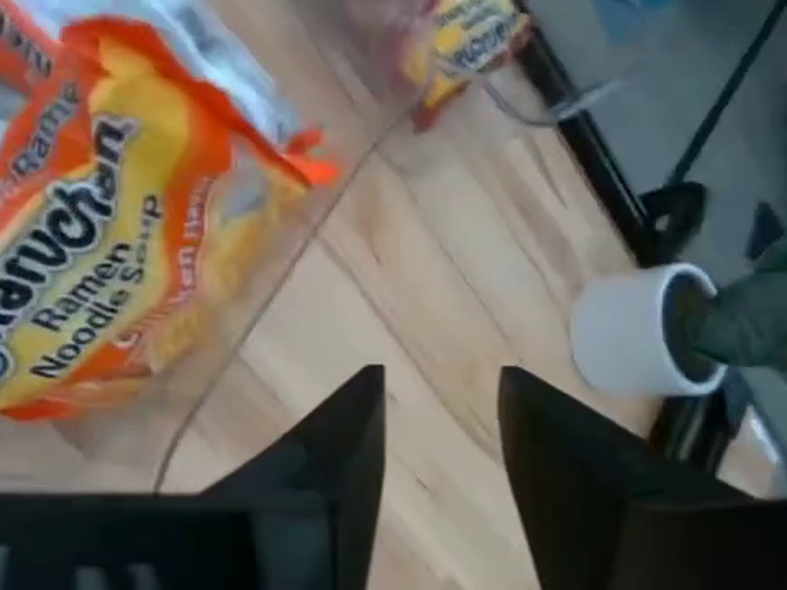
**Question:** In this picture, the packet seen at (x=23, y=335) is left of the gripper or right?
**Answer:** In this image, the packet seen at (x=23, y=335) sits on the gripper's left.

